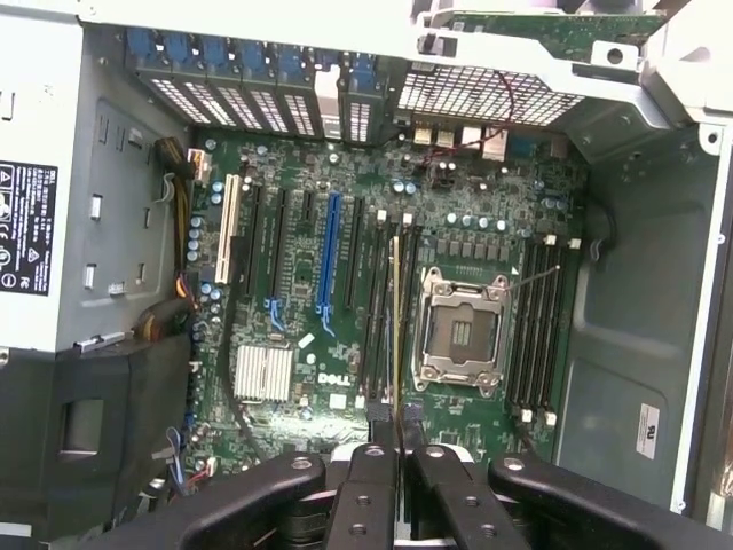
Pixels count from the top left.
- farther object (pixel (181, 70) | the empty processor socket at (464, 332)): The empty processor socket at (464, 332).
